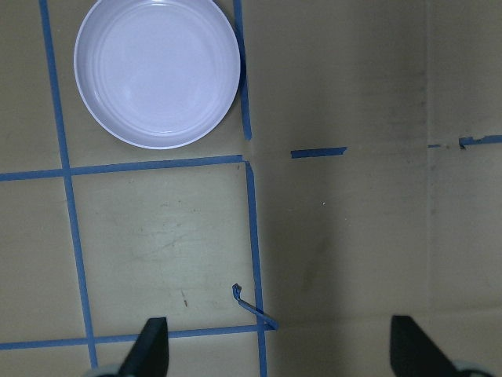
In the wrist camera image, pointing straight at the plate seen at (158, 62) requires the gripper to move up.
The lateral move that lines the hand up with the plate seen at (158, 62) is 13 cm to the left.
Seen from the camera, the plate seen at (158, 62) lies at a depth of 45 cm.
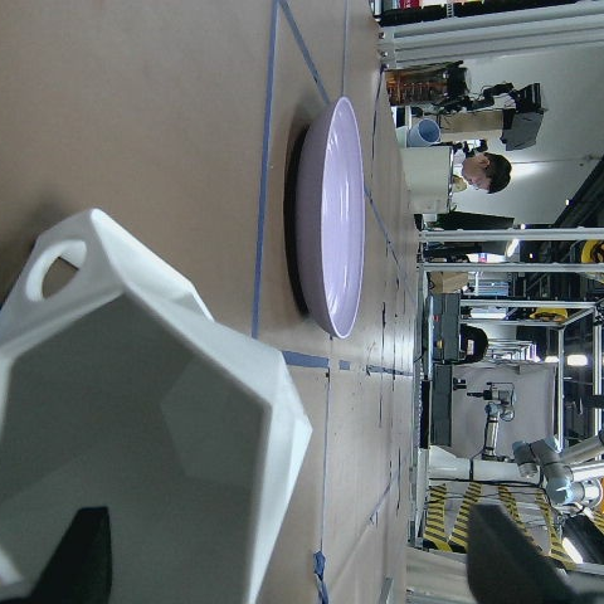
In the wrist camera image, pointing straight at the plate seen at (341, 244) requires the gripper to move up.
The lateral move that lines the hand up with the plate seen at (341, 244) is 8 cm to the right.
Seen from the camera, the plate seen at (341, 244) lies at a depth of 57 cm.
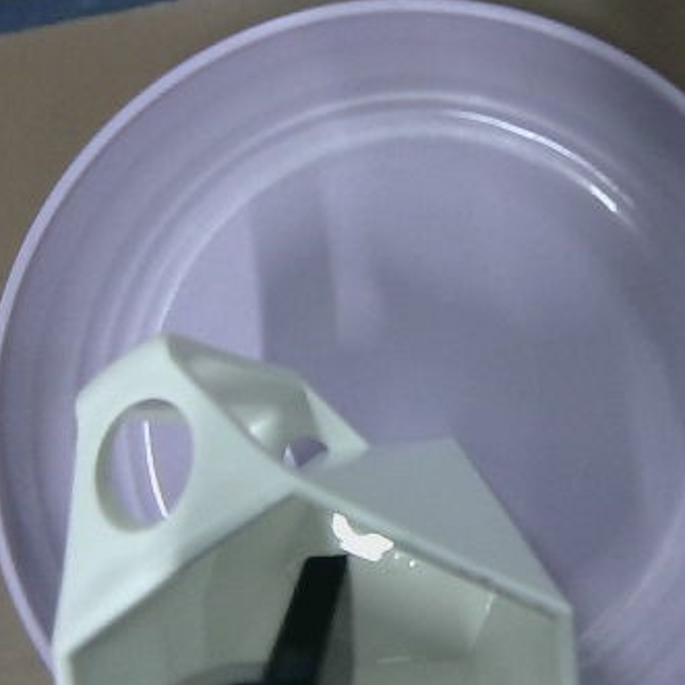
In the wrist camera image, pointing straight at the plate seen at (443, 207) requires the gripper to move up.
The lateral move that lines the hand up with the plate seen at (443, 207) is 2 cm to the left.
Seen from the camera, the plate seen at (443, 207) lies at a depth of 24 cm.
